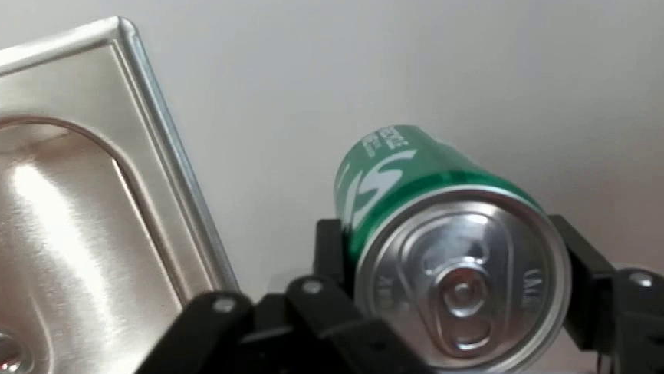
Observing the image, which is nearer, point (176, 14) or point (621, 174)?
point (176, 14)

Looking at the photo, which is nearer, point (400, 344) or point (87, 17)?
point (400, 344)

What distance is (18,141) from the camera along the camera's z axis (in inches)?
11.88

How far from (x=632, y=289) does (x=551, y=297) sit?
3.2cm

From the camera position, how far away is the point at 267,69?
0.988ft

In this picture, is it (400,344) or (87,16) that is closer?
(400,344)

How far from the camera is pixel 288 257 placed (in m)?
0.339

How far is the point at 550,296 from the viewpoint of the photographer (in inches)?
5.87

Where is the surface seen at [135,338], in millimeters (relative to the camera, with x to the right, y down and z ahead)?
(-122, 94, 348)

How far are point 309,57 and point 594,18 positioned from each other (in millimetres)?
156

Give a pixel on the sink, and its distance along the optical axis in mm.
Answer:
[72,249], 325 mm

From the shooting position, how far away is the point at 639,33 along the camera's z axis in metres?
0.310

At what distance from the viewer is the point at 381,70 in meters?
0.306

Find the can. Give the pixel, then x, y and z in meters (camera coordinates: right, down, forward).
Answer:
(432,159), at (0.030, -0.008, 0.167)

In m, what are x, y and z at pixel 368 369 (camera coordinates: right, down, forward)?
(0.006, 0.029, 0.090)

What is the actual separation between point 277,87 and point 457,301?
187 mm

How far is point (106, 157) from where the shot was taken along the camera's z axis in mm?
308

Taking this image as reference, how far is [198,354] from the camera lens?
0.331ft

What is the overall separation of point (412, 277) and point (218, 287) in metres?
0.213
